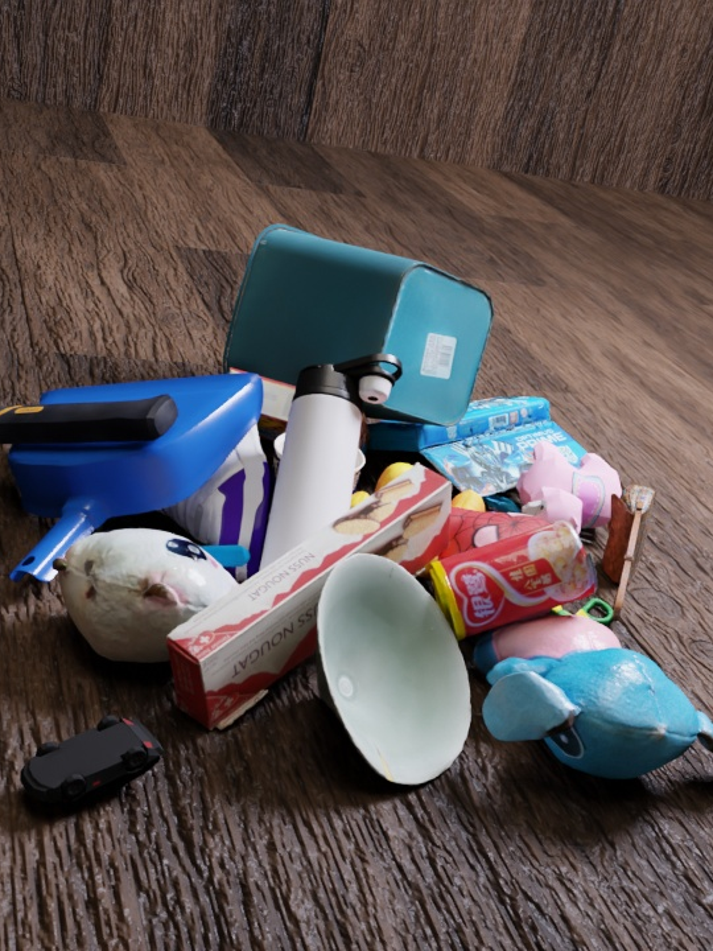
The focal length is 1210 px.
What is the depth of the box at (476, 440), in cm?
139.6
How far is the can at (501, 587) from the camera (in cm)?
98.8
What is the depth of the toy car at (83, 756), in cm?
79.1
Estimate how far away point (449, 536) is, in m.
1.046
